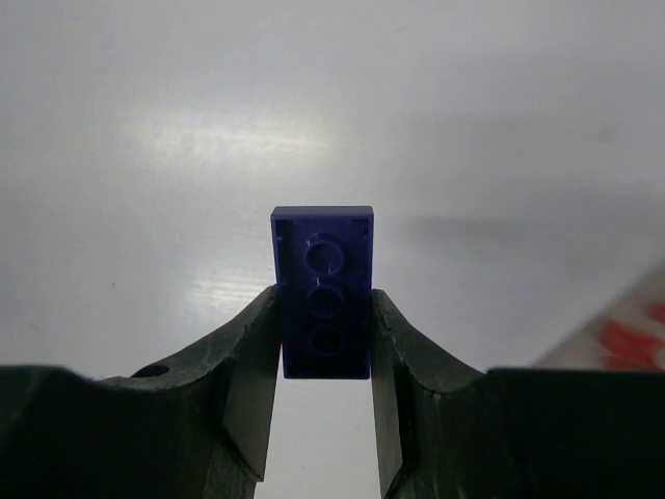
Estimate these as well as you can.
Q1. Between the spot at pixel 504,58 and the spot at pixel 145,163, which is further from where the shot was taken?
A1. The spot at pixel 145,163

Q2. Between the spot at pixel 463,479 and the spot at pixel 201,79, which is further from where the shot was taken?
A2. The spot at pixel 201,79

Q3. More than 0.2m between the camera and the spot at pixel 156,114?
A3. Yes

Q4. Judging from the image, how far is the spot at pixel 156,114 from the spot at pixel 392,83?
A4. 0.155m

Q5. What's the as-the-crow-flies distance from the spot at pixel 201,79 to the spot at pixel 504,58?
A5. 0.186m

Q6. How far would I have to move to get from the spot at pixel 229,203 to the spot at pixel 145,163 in a straight line?
A6. 0.064m

